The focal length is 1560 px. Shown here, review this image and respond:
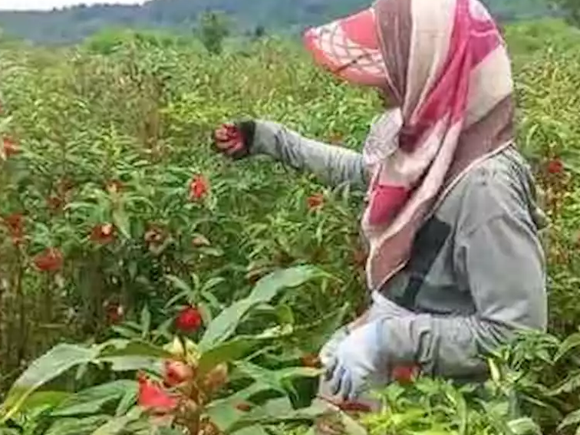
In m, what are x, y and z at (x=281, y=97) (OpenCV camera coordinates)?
(-0.03, -0.48, 6.16)

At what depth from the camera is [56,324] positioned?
3464 mm

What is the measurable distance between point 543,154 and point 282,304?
1.46 m

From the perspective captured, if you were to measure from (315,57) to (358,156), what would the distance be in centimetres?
47

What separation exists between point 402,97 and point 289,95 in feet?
12.7

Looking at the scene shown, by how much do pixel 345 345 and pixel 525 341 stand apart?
0.36 meters

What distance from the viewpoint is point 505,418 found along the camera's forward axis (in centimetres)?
156

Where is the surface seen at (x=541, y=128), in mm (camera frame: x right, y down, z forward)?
(583, -206, 3606)

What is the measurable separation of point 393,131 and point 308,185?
98cm

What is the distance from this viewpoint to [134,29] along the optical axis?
1083 centimetres

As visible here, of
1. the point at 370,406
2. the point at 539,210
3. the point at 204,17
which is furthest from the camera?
the point at 204,17

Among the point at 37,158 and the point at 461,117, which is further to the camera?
the point at 37,158

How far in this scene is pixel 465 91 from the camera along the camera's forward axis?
7.70 ft

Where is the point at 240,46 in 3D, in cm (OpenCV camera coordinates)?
(-33, -113, 1028)

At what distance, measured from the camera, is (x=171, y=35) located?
38.4 ft

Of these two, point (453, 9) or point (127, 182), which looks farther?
point (127, 182)

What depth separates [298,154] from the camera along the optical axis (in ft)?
9.83

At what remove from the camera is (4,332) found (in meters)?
3.40

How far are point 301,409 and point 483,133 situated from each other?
806 millimetres

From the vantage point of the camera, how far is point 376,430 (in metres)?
1.51

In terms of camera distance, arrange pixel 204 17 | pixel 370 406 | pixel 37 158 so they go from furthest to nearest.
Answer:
pixel 204 17 → pixel 37 158 → pixel 370 406

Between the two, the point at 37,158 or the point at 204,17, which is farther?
the point at 204,17

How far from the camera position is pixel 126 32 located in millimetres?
8994
